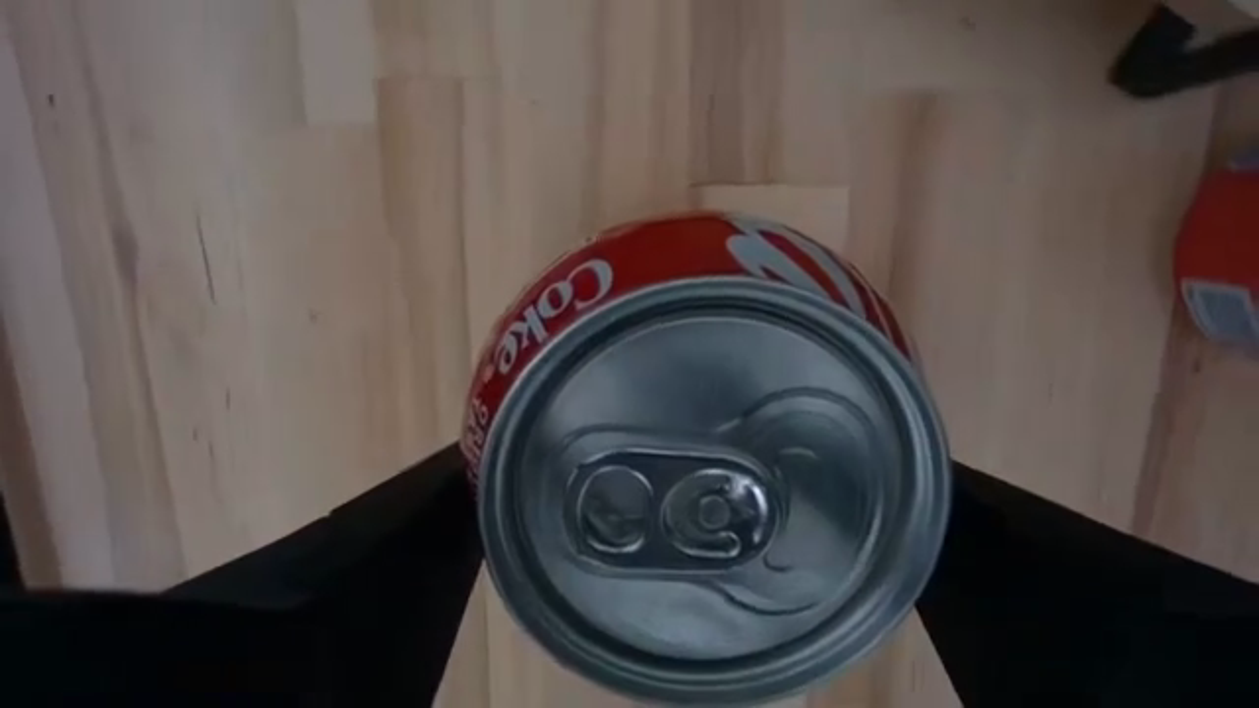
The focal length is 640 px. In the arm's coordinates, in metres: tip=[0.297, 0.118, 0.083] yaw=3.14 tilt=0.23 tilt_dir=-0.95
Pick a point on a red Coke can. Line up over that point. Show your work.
Red Coke can: at (711, 463)
Spot straight below the gripper: (692, 471)
Gap right in the image: about 0.004 m
Gap up in the image: about 0.011 m
Image right, in the arm's axes = (cos(yaw), sin(yaw)) = (cos(3.14), sin(3.14)) = (-1.000, 0.002)
Image up, in the arm's axes = (-sin(yaw), cos(yaw)) = (-0.002, -1.000)
Move = gap right * image right + gap up * image up = 0.004 * (-1.000, 0.002) + 0.011 * (-0.002, -1.000) = (-0.004, -0.011) m
New position = tip + move = (0.297, 0.118) + (-0.004, -0.011) = (0.293, 0.107) m
Length of the move = sqrt((-0.004)^2 + (-0.011)^2) = 0.012 m
Lined up already (within 0.02 m)? 0.012 < 0.02, so yes
